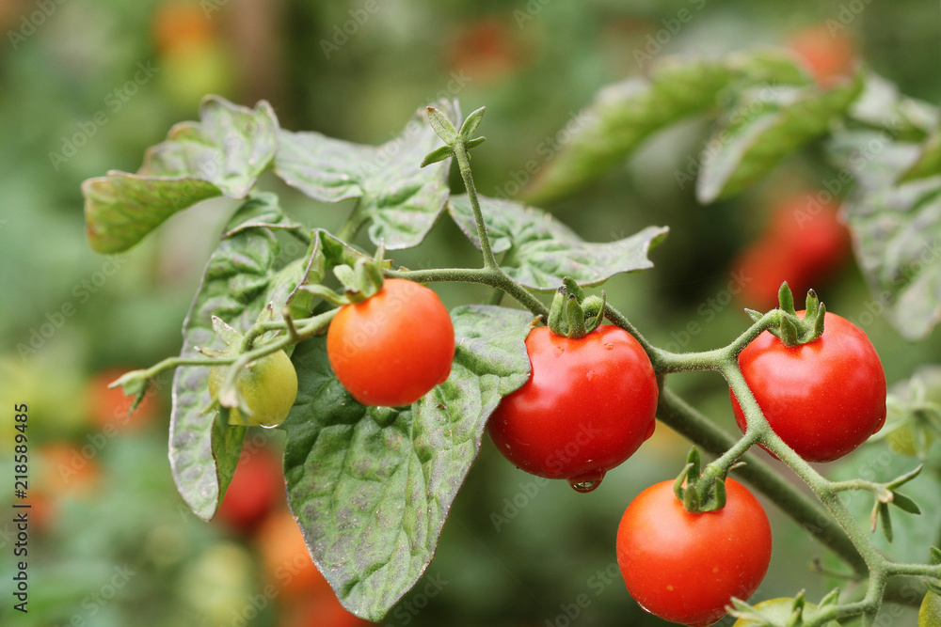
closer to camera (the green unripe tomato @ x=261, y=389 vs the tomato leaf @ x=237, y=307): The green unripe tomato
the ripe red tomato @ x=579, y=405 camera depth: 21 cm
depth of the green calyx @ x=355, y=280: 19 cm
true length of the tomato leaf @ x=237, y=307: 6 cm
